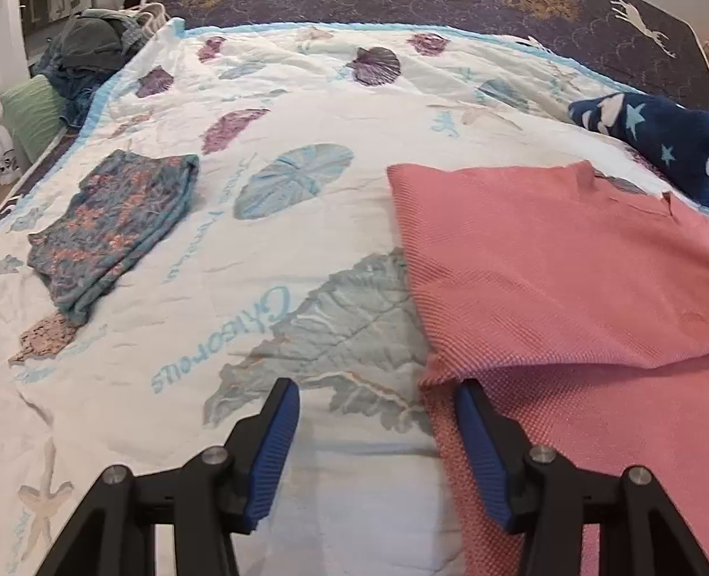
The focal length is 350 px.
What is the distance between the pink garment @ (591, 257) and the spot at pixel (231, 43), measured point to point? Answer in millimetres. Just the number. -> 900
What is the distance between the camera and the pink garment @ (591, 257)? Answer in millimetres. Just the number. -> 162
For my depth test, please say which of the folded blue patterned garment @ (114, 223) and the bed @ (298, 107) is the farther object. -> bed
